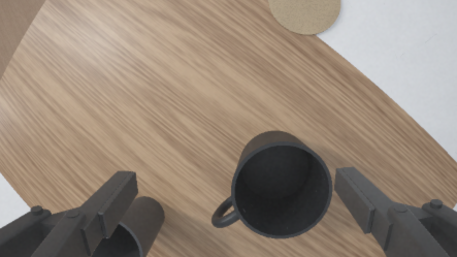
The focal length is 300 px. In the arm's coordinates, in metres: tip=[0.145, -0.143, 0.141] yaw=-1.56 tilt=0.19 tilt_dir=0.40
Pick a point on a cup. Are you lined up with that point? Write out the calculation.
Cup: pixel (123, 246)
Spot straight below the gripper: (249, 135)
Gap right in the picture ≈ -0.141 m
Gap up in the picture ≈ -0.123 m
Picture right, in the arm's axes = (cos(yaw), sin(yaw)) = (cos(-1.56), sin(-1.56)) = (0.011, -1.000)
Picture up, in the arm's axes = (-sin(yaw), cos(yaw)) = (1.000, 0.011)
Move = gap right × picture right + gap up × picture up = -0.141 × (0.011, -1.000) + (-0.123) × (1.000, 0.011) = (-0.125, 0.140) m
Goal = tip + move = (0.145, -0.143) + (-0.125, 0.140) = (0.020, -0.003) m
Length of the move = √((-0.125)² + 0.140²) = 0.188 m
Lined up (within 0.02 m)? 0.188 ≥ 0.02, so no
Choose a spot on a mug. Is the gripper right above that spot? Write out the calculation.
Mug: pixel (276, 188)
Spot straight below the gripper: (249, 135)
Gap right in the picture ≈ 0.031 m
Gap up in the picture ≈ -0.061 m
Picture right, in the arm's axes = (cos(yaw), sin(yaw)) = (cos(-1.56), sin(-1.56)) = (0.011, -1.000)
Picture up, in the arm's axes = (-sin(yaw), cos(yaw)) = (1.000, 0.011)
Move = gap right × picture right + gap up × picture up = 0.031 × (0.011, -1.000) + (-0.061) × (1.000, 0.011) = (-0.061, -0.032) m
Goal = tip + move = (0.145, -0.143) + (-0.061, -0.032) = (0.084, -0.175) m
Length of the move = √((-0.061)² + (-0.032)²) = 0.069 m
Lined up (within 0.02 m)? 0.069 ≥ 0.02, so no
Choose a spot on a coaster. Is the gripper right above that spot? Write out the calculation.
Coaster: pixel (304, 0)
Spot straight below the gripper: (249, 135)
Gap right in the picture ≈ 0.069 m
Gap up in the picture ≈ 0.157 m
Picture right, in the arm's axes = (cos(yaw), sin(yaw)) = (cos(-1.56), sin(-1.56)) = (0.011, -1.000)
Picture up, in the arm's axes = (-sin(yaw), cos(yaw)) = (1.000, 0.011)
Move = gap right × picture right + gap up × picture up = 0.069 × (0.011, -1.000) + 0.157 × (1.000, 0.011) = (0.158, -0.067) m
Goal = tip + move = (0.145, -0.143) + (0.158, -0.067) = (0.303, -0.210) m
Length of the move = √(0.158² + (-0.067)²) = 0.172 m
Lined up (within 0.02 m)? 0.172 ≥ 0.02, so no
